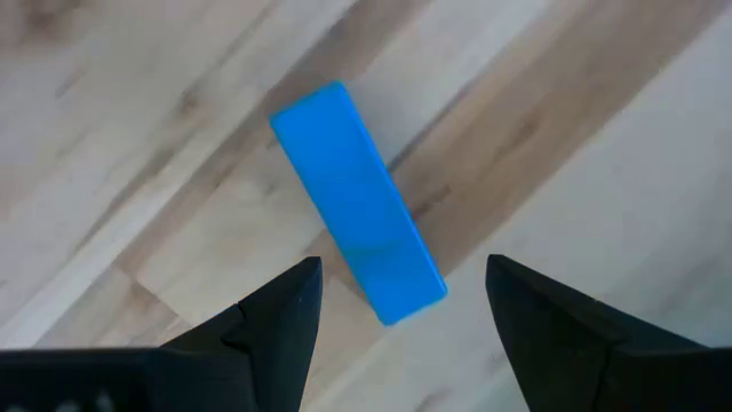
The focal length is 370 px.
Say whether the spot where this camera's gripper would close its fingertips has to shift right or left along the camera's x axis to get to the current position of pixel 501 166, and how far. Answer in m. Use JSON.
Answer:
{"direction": "right", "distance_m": 0.034}

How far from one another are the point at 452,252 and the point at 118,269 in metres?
0.118

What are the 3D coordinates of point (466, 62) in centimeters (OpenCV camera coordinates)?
(3.1, -4.8, 12.2)

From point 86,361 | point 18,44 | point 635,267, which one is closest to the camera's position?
point 86,361

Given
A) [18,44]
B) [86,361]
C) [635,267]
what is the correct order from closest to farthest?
[86,361] < [18,44] < [635,267]

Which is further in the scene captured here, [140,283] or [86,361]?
[140,283]

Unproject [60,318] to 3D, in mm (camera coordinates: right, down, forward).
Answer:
(-112, 40, 131)

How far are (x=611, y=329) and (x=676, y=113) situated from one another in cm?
11.0

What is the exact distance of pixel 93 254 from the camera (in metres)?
0.127

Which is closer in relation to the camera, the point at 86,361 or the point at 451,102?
the point at 86,361

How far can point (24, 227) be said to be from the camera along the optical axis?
0.123 m

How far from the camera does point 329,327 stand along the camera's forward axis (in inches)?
5.45

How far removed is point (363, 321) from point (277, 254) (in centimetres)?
4.0

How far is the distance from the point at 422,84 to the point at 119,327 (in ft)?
0.451

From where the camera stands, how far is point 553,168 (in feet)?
0.432

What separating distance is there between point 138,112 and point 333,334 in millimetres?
101

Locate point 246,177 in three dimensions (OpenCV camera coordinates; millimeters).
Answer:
(-43, -10, 125)

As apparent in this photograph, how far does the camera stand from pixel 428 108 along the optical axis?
124 millimetres

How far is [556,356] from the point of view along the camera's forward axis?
0.236ft

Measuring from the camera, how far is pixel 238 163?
12.4cm

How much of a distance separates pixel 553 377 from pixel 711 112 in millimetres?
123

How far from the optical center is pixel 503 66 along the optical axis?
4.86 inches

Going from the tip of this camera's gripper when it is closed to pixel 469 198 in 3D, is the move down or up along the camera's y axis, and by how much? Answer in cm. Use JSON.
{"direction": "up", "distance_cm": 2.2}

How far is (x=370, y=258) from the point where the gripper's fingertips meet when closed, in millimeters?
15

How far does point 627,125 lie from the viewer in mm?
130

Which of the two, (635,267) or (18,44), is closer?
(18,44)

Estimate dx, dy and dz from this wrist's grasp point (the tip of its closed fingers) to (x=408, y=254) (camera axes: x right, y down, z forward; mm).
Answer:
(1, -3, 10)
